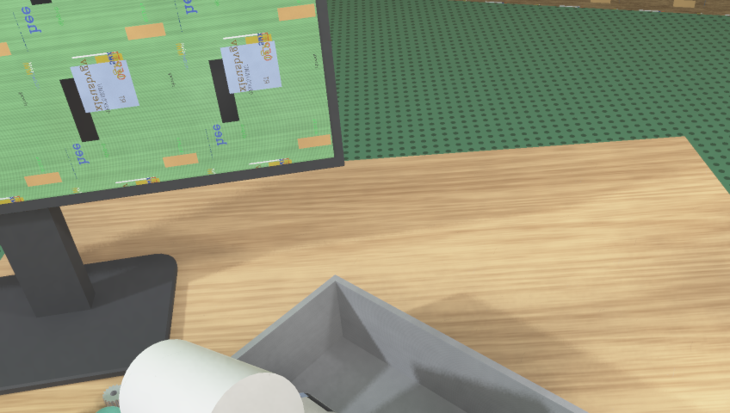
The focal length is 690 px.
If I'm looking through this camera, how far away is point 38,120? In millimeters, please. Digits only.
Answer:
576
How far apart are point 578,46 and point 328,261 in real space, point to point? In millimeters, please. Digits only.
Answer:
2162
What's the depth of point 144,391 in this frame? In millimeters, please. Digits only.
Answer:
448
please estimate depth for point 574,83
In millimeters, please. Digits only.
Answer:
2396
